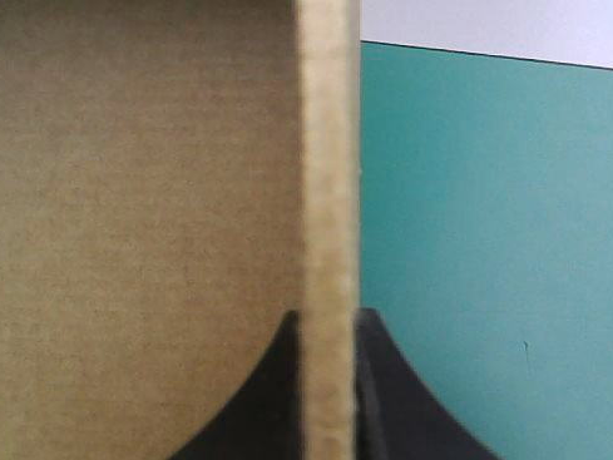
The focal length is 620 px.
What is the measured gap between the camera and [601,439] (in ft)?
1.163

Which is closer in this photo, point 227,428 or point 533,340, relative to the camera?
point 227,428

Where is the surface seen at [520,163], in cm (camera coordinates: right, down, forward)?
(15.5, -4.8, 44.3)

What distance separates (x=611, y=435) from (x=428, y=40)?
33.0cm

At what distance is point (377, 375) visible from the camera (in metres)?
0.094

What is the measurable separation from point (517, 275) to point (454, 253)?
0.043 meters

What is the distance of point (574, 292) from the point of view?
39.2cm

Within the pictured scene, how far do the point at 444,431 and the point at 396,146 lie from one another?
416 millimetres

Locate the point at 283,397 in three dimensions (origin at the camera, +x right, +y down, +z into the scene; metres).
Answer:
(-0.003, 0.023, 0.088)

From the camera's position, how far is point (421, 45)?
1.704 ft

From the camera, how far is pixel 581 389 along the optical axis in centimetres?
36.8

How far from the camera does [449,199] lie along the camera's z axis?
1.468 feet

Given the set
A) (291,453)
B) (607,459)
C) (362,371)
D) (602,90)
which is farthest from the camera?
(602,90)

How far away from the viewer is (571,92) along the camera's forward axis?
456mm

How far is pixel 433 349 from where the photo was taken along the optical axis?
1.326 ft

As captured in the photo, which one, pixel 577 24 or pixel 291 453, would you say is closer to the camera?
pixel 291 453

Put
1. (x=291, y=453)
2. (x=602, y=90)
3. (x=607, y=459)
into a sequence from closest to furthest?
1. (x=291, y=453)
2. (x=607, y=459)
3. (x=602, y=90)

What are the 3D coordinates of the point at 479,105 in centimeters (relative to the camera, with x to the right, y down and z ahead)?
(13.5, -9.7, 47.5)

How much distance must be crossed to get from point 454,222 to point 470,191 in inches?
1.09

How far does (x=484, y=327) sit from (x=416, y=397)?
0.329m

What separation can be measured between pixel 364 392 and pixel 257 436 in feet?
0.060

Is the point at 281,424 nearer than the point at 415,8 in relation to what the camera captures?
Yes

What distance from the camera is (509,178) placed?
44.0 centimetres
